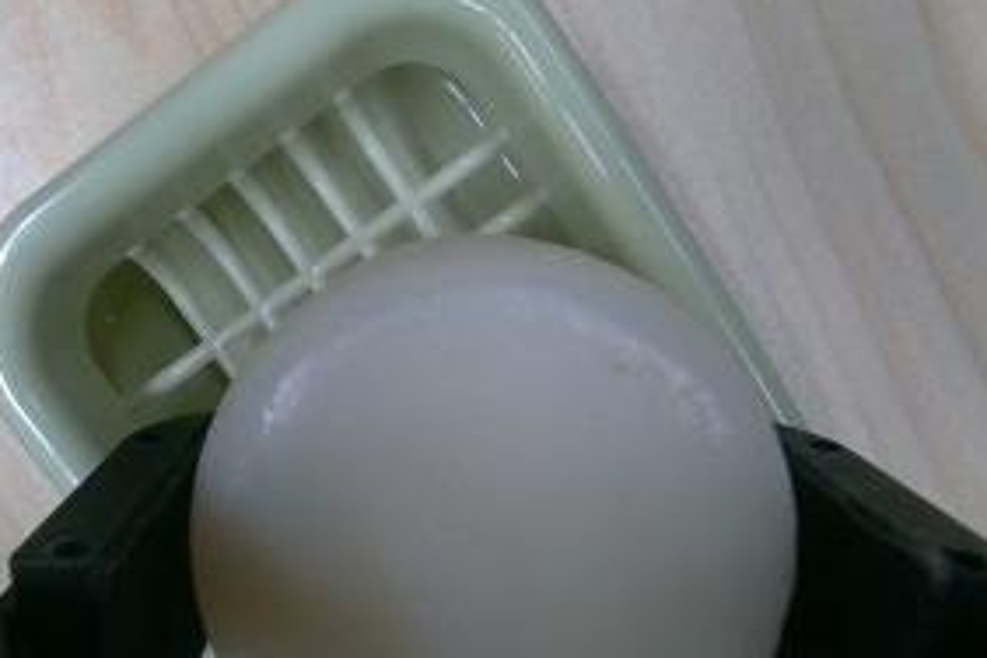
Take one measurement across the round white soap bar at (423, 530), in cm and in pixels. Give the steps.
Physical size ≈ 5.8 cm
Edges: (194, 530), (792, 530)
Size in pixels = 792 − 194 = 598 px
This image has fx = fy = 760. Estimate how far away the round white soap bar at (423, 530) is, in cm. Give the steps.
Depth = focal length × physical size ÷ size in pixels = 760 × 5.8 ÷ 598 = 7.4 cm
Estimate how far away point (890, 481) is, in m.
0.080
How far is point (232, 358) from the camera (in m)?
0.117
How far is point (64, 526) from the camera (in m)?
0.071
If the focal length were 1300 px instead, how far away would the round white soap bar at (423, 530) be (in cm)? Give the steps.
Depth = focal length × physical size ÷ size in pixels = 1300 × 5.8 ÷ 598 = 12.6 cm
